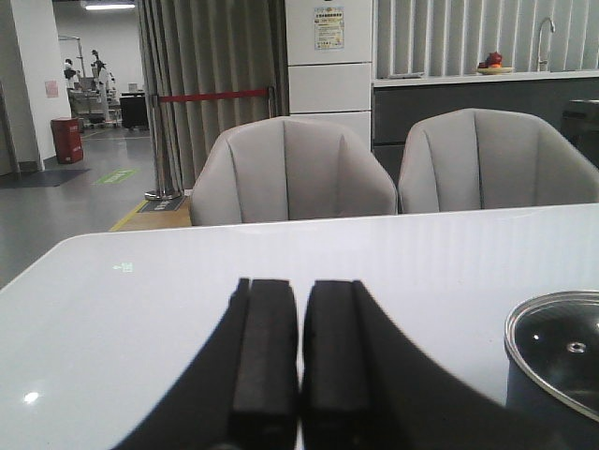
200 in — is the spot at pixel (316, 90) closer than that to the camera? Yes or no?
yes
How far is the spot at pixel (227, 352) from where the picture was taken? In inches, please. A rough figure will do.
3 in
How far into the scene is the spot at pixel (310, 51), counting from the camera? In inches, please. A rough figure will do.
121 in
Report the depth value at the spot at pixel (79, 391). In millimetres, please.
428 mm
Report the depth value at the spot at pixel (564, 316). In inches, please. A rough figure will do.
15 in
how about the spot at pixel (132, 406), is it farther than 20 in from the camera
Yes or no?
no
